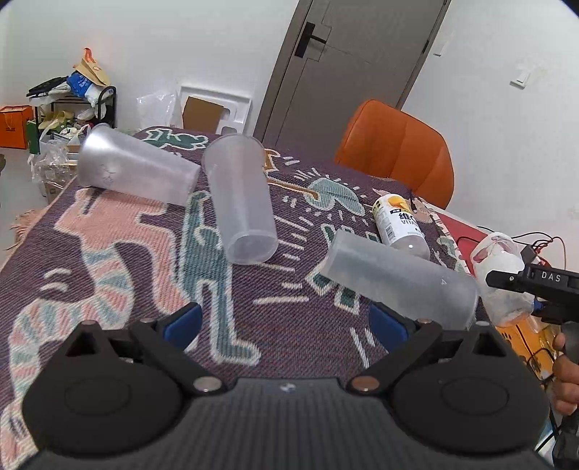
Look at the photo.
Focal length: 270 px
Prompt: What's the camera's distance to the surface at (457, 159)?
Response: 1065 mm

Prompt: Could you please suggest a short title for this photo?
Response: Containers on a patterned tabletop

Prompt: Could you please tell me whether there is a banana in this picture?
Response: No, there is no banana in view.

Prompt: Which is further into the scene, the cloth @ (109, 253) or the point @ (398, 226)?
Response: the point @ (398, 226)

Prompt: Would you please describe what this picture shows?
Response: A black two-fingered gripper with blue pads reaches over a dark patterned cloth holding several grey and translucent containers and a white one with a yellow label, with a chair and a door behind.

